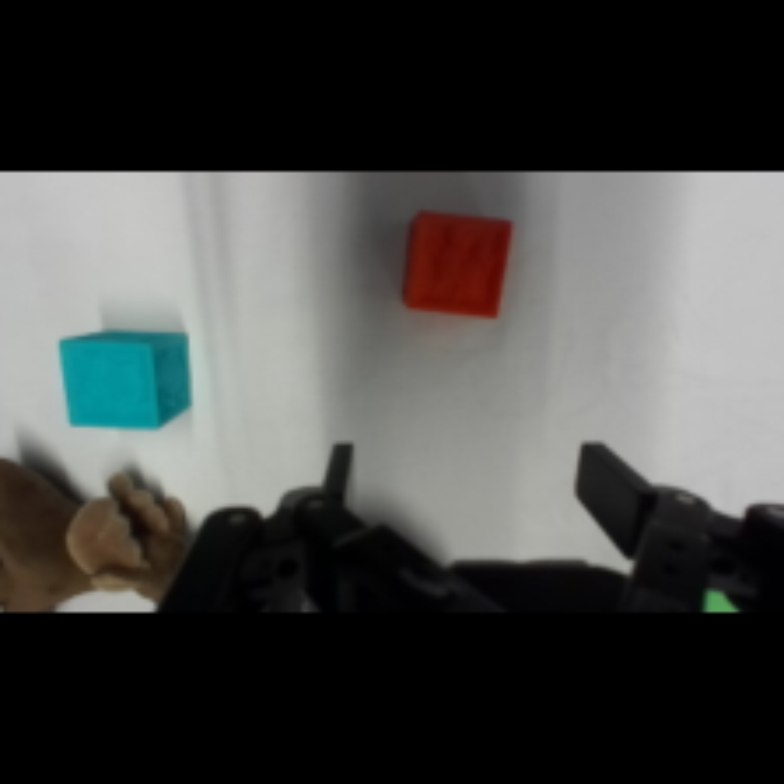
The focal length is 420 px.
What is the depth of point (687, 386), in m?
0.319
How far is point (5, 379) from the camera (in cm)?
31.4
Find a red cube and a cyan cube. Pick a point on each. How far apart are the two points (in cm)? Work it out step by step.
Red cube: pixel (456, 264), depth ~ 24.9 cm
Cyan cube: pixel (124, 379), depth ~ 26.4 cm
Offset across the image ~ 21.6 cm
Depth offset = 26.4 - 24.9 = 1.5 cm
Straight-line distance = sqrt(offset across the image**2 + depth offset**2) = sqrt(21.6**2 + 1.5**2) = 21.7 cm
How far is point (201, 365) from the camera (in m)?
0.312
